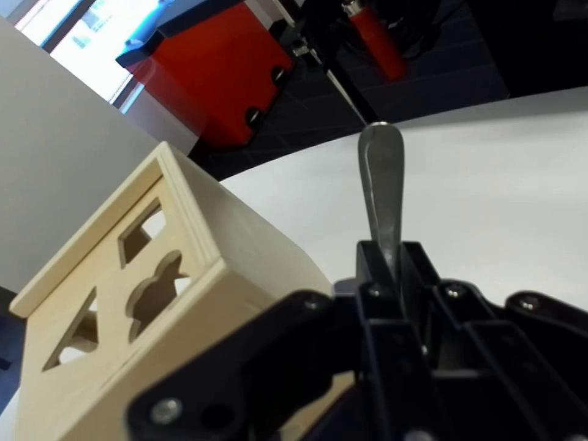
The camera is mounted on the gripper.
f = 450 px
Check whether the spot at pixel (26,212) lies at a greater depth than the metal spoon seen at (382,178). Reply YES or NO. YES
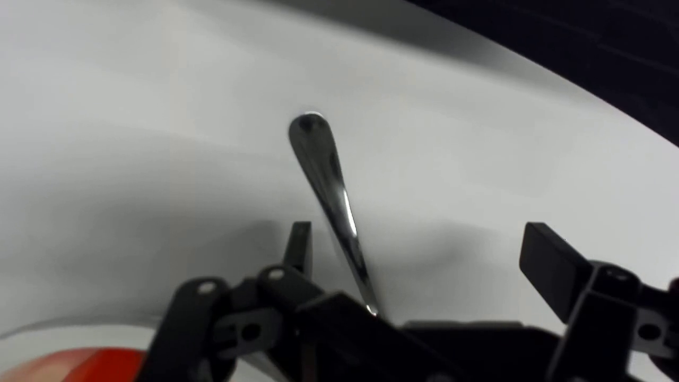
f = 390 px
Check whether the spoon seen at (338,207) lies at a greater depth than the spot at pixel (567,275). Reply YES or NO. YES
